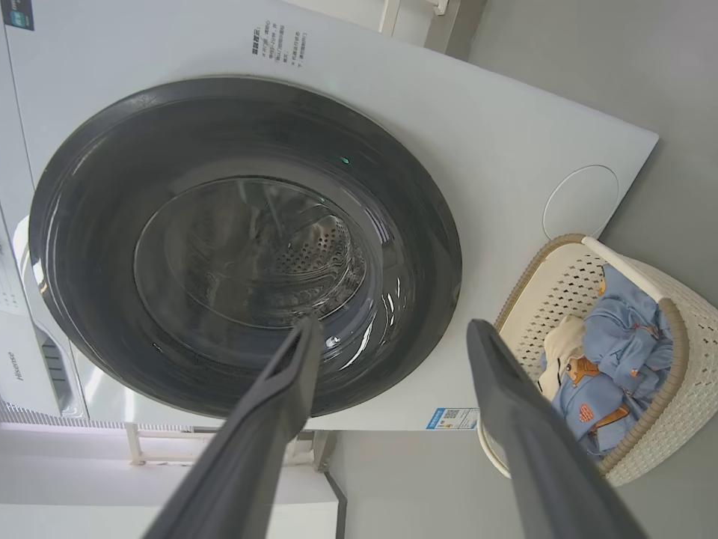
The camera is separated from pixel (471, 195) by 42.0 cm.
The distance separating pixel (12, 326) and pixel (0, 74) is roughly 29.7 cm.
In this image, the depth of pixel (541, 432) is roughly 6.9 cm.
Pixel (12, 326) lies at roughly 45.9 cm from the camera.
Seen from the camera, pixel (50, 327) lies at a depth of 46.4 cm.
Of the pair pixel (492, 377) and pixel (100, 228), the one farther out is pixel (100, 228).
